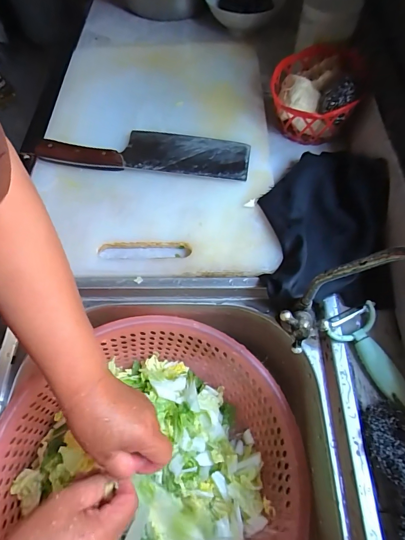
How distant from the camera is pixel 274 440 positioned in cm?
42.8

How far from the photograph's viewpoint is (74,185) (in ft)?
1.56

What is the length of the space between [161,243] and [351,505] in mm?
338

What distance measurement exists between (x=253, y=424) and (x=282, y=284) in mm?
218

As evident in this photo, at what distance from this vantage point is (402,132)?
0.40 m

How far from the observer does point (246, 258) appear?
1.353 feet

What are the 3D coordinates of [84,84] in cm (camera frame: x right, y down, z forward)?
(-21.1, -33.1, 59.6)

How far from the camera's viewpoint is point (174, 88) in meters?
0.57

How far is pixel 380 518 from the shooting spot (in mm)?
301

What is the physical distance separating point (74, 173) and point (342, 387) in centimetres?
44.3

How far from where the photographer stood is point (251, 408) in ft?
1.51

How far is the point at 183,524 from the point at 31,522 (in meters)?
0.20

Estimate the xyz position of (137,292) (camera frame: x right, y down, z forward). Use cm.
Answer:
(-8.1, 2.8, 41.6)

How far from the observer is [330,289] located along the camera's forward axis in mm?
393

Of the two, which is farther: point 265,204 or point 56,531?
point 265,204

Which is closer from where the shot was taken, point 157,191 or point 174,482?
point 174,482

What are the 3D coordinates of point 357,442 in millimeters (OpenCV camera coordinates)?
(152, 168, 327)

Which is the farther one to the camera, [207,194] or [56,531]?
[207,194]

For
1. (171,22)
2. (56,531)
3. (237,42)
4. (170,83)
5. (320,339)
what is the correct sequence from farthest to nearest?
(171,22) → (237,42) → (170,83) → (320,339) → (56,531)

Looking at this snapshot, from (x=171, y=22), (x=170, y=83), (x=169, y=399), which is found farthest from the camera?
(x=171, y=22)

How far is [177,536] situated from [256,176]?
456 millimetres

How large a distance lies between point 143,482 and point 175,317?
0.637 feet

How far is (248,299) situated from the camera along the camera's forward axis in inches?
16.23
